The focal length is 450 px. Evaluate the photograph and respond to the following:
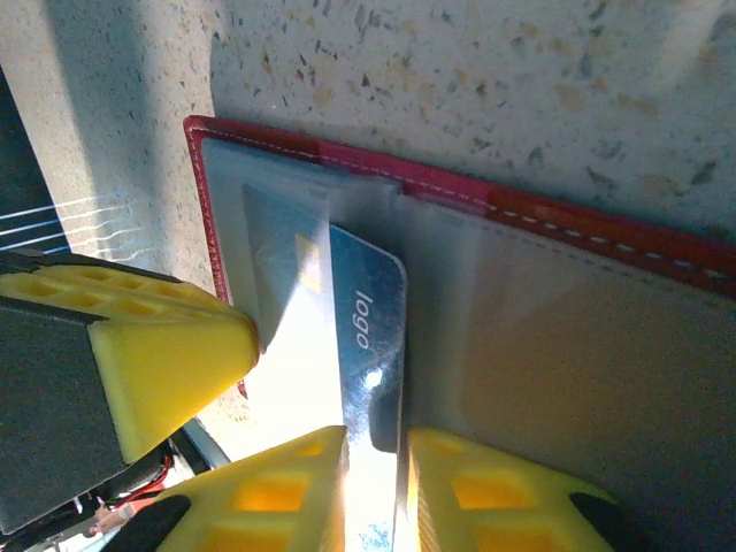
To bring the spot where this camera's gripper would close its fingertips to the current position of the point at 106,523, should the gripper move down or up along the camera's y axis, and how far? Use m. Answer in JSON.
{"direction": "down", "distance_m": 0.156}

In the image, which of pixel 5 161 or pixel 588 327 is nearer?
pixel 588 327

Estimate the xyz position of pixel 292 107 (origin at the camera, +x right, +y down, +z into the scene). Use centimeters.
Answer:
(-1.7, -3.8, 9.8)

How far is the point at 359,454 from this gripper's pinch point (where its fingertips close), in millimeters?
19

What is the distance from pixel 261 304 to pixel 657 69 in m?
0.10

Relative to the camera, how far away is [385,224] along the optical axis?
8.2 centimetres

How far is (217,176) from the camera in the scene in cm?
11.8

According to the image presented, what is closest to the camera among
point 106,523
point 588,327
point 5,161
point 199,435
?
point 588,327

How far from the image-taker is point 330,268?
0.303ft

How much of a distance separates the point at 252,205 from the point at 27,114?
0.44m

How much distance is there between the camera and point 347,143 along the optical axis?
0.09m

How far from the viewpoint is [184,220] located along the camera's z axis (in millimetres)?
178

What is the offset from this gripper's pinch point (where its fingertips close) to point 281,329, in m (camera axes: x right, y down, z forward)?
(-0.025, -0.021, 0.029)

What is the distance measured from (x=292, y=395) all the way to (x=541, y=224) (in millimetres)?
95

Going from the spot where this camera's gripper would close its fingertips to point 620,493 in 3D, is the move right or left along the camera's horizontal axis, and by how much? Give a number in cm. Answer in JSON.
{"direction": "right", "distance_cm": 3.6}

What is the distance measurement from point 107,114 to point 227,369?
16.0 centimetres

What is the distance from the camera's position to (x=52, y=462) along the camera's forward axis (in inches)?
4.00

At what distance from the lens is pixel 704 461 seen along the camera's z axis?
5.5 cm

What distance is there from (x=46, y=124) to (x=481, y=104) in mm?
410

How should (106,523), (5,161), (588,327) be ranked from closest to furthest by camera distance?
(588,327), (106,523), (5,161)

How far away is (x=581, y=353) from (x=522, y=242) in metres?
0.02

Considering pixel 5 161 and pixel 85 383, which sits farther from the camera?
pixel 5 161

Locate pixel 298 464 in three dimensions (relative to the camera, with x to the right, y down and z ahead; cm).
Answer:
(-1.2, 3.0, 7.3)

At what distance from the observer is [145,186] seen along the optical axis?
204mm

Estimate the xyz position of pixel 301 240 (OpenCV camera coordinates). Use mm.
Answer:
(-15, -9, 97)

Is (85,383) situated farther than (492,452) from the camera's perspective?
Yes

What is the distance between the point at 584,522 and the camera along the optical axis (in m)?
0.06
